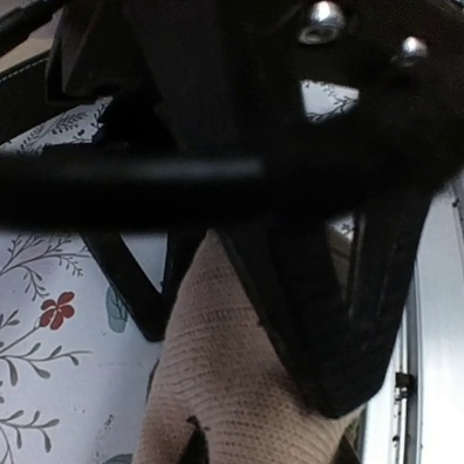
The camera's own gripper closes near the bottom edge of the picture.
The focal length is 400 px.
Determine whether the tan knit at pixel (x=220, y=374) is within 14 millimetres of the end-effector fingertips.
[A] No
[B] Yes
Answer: A
